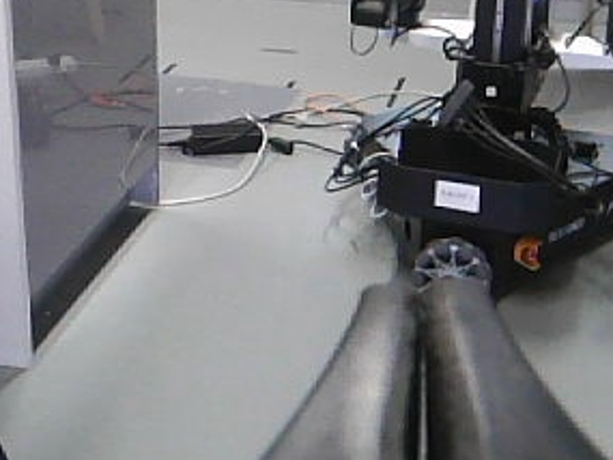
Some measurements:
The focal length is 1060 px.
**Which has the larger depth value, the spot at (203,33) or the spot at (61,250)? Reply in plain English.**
The spot at (203,33) is further away.

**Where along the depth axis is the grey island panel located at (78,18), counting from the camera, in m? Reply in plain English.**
1.85 m from the camera.

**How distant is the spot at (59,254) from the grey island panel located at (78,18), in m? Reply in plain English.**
About 0.41 m.

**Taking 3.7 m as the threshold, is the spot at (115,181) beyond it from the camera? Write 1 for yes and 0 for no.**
0

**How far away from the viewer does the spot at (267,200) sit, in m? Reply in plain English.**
2.41 m from the camera.

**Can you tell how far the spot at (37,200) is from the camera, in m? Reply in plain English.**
About 1.81 m.

